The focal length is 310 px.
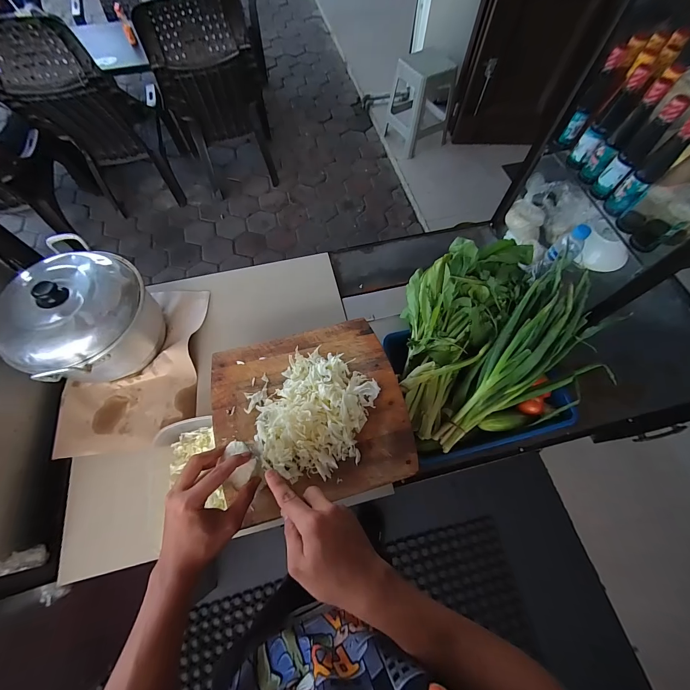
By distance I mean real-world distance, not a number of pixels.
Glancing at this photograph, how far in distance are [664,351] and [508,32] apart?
1.997 metres

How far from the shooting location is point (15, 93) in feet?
4.417

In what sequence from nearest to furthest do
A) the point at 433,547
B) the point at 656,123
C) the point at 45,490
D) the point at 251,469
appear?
the point at 251,469, the point at 656,123, the point at 45,490, the point at 433,547

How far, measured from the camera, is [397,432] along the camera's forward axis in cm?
48.6

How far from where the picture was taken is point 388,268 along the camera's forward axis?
0.813m

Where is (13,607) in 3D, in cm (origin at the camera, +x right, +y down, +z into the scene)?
(-56.0, 44.4, 52.2)

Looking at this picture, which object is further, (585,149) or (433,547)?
(433,547)

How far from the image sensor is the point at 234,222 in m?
2.087

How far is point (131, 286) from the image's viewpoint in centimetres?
58.0

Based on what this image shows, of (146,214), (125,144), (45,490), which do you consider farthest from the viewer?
(146,214)

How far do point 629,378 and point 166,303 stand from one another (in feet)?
3.633

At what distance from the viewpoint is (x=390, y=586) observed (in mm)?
306

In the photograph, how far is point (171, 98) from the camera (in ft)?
5.102

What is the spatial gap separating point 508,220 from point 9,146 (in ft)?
8.405

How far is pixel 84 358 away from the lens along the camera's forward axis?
1.760ft

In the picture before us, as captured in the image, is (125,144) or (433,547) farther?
(125,144)

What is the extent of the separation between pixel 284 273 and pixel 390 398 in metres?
0.451

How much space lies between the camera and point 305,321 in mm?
757

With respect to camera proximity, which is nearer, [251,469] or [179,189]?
[251,469]

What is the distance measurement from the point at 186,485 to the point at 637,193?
78.2 centimetres

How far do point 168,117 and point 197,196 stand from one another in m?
0.586

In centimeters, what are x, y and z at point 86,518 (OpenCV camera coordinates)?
(-47.0, 31.5, 56.1)

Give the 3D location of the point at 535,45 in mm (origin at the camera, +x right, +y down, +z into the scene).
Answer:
(1034, -1624, 1676)
